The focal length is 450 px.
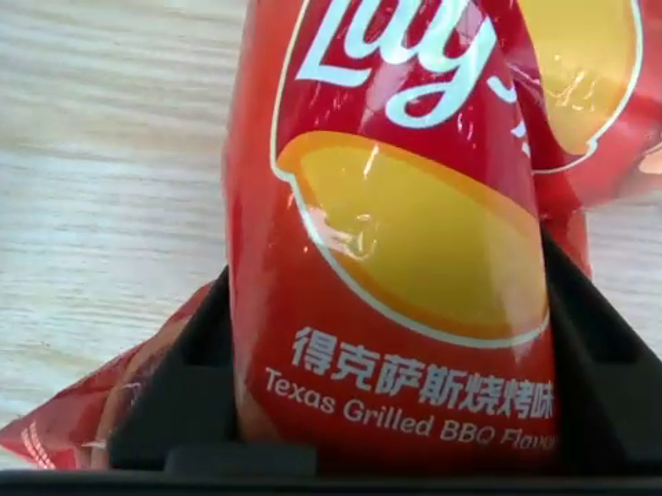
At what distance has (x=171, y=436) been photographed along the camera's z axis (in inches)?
2.74

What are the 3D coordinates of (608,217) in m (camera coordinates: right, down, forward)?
(0.109, -0.012, 0.169)

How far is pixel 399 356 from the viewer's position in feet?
0.219

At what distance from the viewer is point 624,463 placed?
0.203ft

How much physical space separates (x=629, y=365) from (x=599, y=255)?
10.9cm

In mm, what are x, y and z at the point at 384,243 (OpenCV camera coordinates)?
(8, -1, 67)

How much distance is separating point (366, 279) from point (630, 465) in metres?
0.047

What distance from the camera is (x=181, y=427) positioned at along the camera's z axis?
7.0 centimetres

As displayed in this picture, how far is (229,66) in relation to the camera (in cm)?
17.4

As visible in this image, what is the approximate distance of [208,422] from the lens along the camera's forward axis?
7.1 centimetres

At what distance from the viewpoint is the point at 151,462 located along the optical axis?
0.066 meters

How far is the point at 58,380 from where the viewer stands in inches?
6.78

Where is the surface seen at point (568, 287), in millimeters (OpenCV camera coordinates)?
(49, 8, 89)

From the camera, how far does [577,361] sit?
0.077 m
